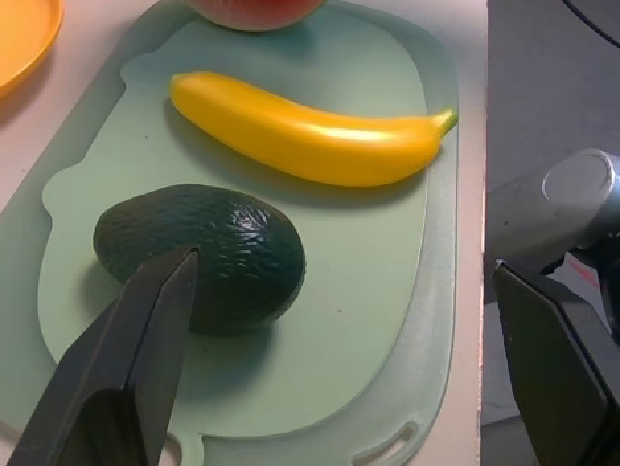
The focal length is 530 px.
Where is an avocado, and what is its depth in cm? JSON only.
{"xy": [251, 272], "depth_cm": 19.0}
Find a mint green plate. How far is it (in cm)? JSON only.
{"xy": [316, 393], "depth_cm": 21.7}
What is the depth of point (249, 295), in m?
0.192
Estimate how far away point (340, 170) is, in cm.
27.1
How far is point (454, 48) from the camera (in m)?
0.366
